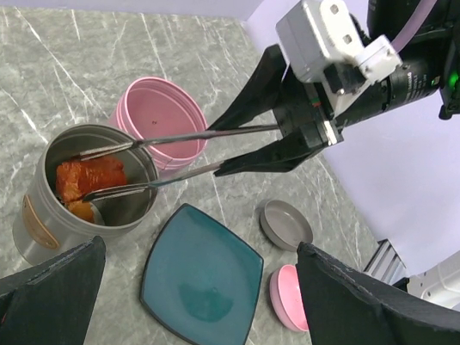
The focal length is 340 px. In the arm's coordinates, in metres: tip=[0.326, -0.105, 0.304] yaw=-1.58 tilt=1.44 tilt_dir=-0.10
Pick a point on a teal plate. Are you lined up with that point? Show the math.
Teal plate: pixel (203, 271)
Going straight down, the gripper lands at: (55, 337)
Error right in the picture ≈ 0.177 m
Error up in the picture ≈ 0.110 m
Picture right, in the arm's axes = (cos(yaw), sin(yaw)) = (cos(-1.58), sin(-1.58)) = (-0.009, -1.000)
Picture up, in the arm's axes = (-sin(yaw), cos(yaw)) = (1.000, -0.009)
Move = error right × picture right + error up × picture up = 0.177 × (-0.009, -1.000) + 0.110 × (1.000, -0.009) = (0.108, -0.178) m
Goal = tip + move = (0.326, -0.105) + (0.108, -0.178) = (0.434, -0.283) m
Length of the move = √(0.108² + (-0.178)²) = 0.208 m
Lined up (within 0.02 m)? 0.208 ≥ 0.02, so no
